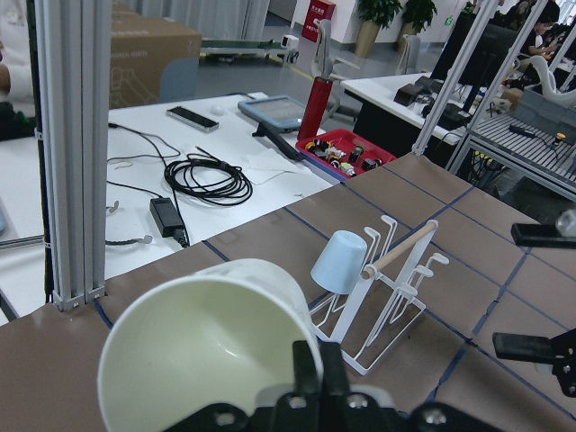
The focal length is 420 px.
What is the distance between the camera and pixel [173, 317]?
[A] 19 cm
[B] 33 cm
[A]
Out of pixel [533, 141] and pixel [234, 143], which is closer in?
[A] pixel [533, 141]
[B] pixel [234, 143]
[B]
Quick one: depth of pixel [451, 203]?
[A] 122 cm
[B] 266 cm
[A]
